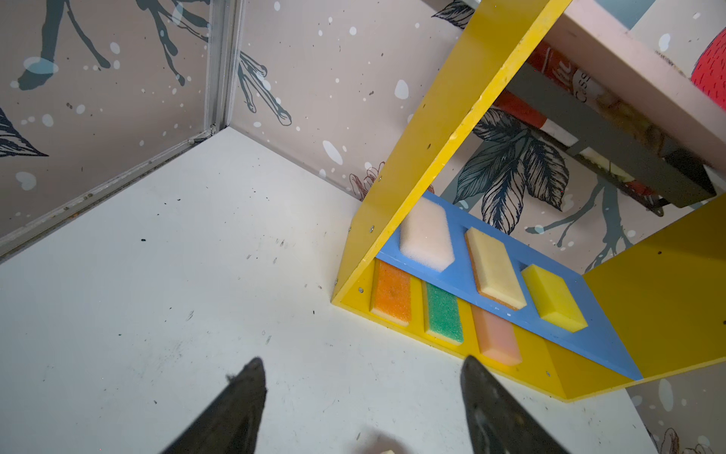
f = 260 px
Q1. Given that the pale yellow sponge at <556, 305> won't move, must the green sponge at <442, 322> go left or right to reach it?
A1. right

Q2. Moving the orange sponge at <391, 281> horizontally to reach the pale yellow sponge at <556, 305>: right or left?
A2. right

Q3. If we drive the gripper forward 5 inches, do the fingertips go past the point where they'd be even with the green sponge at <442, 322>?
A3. no

